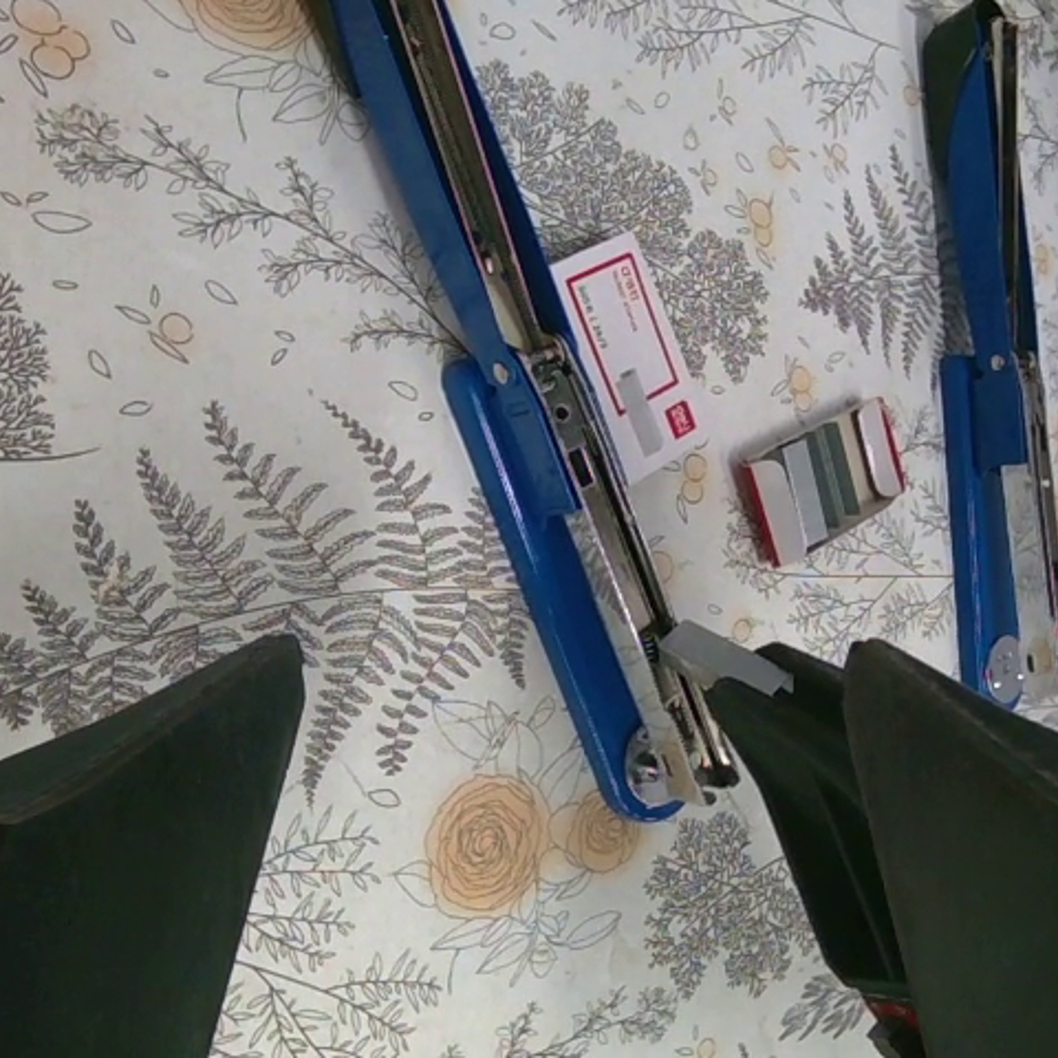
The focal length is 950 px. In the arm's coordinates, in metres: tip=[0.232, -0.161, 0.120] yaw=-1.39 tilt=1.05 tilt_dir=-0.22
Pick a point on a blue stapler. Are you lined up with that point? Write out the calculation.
Blue stapler: at (970, 49)
Where the gripper would land if it went straight down: (329, 631)
Error right in the image ≈ 0.240 m
Error up in the image ≈ 0.223 m
Image right, in the arm's axes = (cos(yaw), sin(yaw)) = (cos(-1.39), sin(-1.39)) = (0.180, -0.984)
Image up, in the arm's axes = (-sin(yaw), cos(yaw)) = (0.984, 0.180)
Move = error right * image right + error up * image up = 0.240 * (0.180, -0.984) + 0.223 * (0.984, 0.180) = (0.263, -0.196) m
Target = tip + move = (0.232, -0.161) + (0.263, -0.196) = (0.495, -0.357) m
Distance to move = sqrt(0.263^2 + (-0.196)^2) = 0.328 m
Lined up (within 0.02 m)? 0.328 >= 0.02, so no
